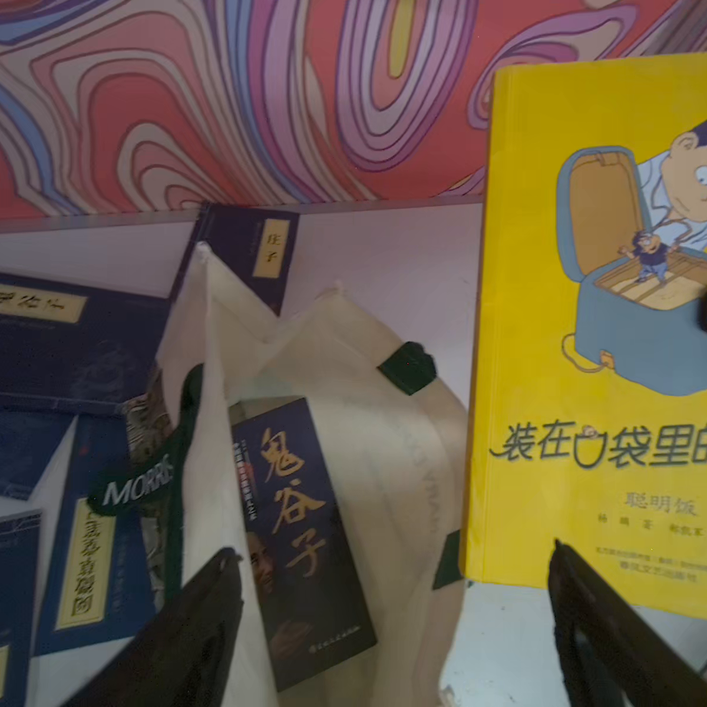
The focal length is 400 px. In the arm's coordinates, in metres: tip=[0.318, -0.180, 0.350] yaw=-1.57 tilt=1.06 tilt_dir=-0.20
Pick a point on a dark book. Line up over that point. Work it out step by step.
Dark book: pixel (309, 590)
Where the gripper would land: (274, 601)
Error right in the image ≈ 0.027 m
Error up in the image ≈ 0.008 m
Image right, in the arm's axes = (cos(yaw), sin(yaw)) = (cos(-1.57), sin(-1.57)) = (0.001, -1.000)
Image up, in the arm's axes = (-sin(yaw), cos(yaw)) = (1.000, 0.001)
Move = error right × image right + error up × image up = 0.027 × (0.001, -1.000) + 0.008 × (1.000, 0.001) = (0.008, -0.027) m
Target = tip + move = (0.318, -0.180) + (0.008, -0.027) = (0.326, -0.207) m
Length of the move = √(0.008² + (-0.027)²) = 0.028 m
Lined up to begin with (within 0.02 m)? 0.028 ≥ 0.02, so no
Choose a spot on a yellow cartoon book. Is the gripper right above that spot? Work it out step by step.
Yellow cartoon book: pixel (674, 172)
Where the gripper would land: (274, 601)
Error right in the image ≈ 0.108 m
Error up in the image ≈ 0.135 m
Image right, in the arm's axes = (cos(yaw), sin(yaw)) = (cos(-1.57), sin(-1.57)) = (0.001, -1.000)
Image up, in the arm's axes = (-sin(yaw), cos(yaw)) = (1.000, 0.001)
Move = error right × image right + error up × image up = 0.108 × (0.001, -1.000) + 0.135 × (1.000, 0.001) = (0.135, -0.108) m
Target = tip + move = (0.318, -0.180) + (0.135, -0.108) = (0.453, -0.288) m
Length of the move = √(0.135² + (-0.108)²) = 0.173 m
Lined up (within 0.02 m)? 0.173 ≥ 0.02, so no
